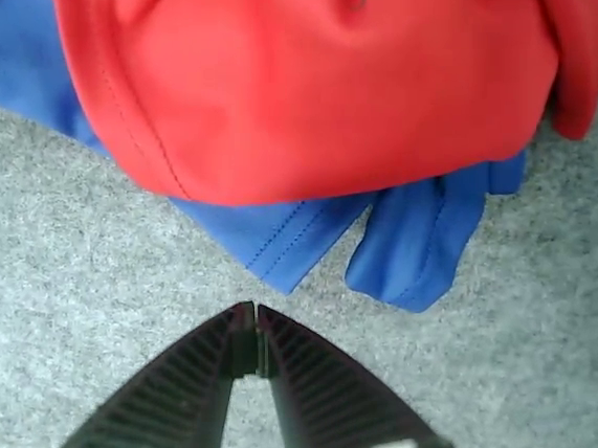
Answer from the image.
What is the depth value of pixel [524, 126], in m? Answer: 0.126 m
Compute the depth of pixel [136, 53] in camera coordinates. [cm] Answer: 13.5 cm
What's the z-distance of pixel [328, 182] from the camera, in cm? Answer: 13.0 cm
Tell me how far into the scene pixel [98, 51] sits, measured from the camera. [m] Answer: 0.130 m
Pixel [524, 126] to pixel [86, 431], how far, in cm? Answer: 12.2 cm
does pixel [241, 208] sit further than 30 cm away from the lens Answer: no
